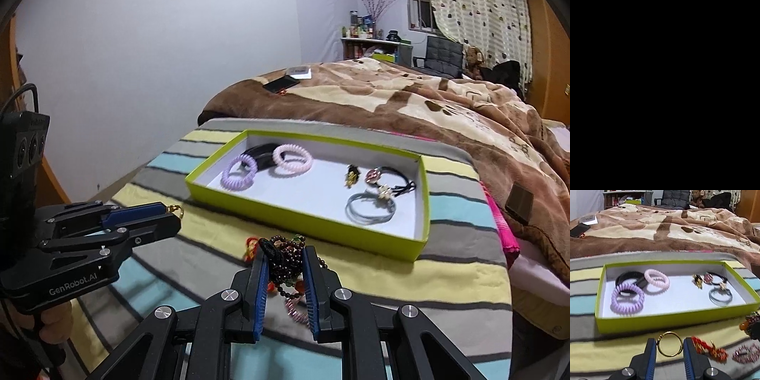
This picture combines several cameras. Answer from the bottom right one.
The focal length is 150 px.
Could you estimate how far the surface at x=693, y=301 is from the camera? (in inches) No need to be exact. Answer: Approximately 11 in.
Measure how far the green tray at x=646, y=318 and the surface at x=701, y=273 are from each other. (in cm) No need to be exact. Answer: Approximately 21 cm.
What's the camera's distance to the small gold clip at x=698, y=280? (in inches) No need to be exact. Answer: Approximately 12 in.
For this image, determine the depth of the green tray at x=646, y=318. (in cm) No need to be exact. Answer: Approximately 19 cm.
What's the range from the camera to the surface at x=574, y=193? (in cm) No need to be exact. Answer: Approximately 142 cm.
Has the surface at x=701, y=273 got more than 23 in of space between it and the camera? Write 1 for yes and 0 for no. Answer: 0
